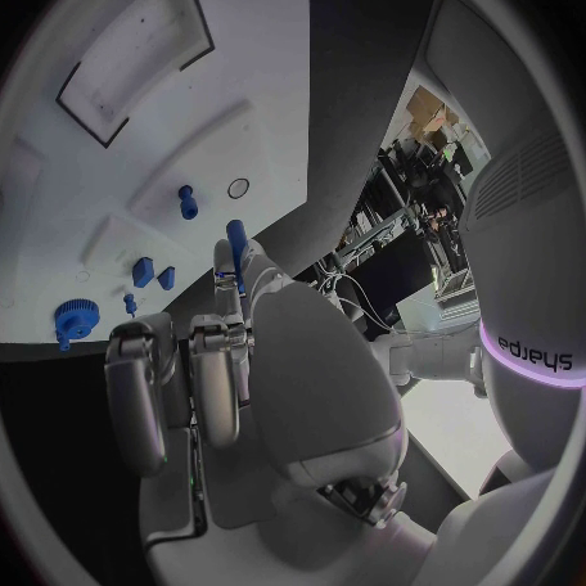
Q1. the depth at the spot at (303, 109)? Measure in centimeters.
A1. 12.0 centimeters

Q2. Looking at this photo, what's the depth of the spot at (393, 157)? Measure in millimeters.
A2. 1961 millimeters

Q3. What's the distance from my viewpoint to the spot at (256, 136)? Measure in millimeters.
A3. 119 millimeters

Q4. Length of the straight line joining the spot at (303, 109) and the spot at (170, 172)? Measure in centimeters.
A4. 11.8 centimeters

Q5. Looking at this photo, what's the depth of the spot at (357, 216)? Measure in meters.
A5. 1.615 meters

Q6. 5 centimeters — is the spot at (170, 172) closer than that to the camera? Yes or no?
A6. no

